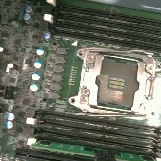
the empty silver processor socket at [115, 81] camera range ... 8.4 in.
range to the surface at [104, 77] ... 8.4 in.
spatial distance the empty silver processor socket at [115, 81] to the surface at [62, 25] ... 3.5 in.
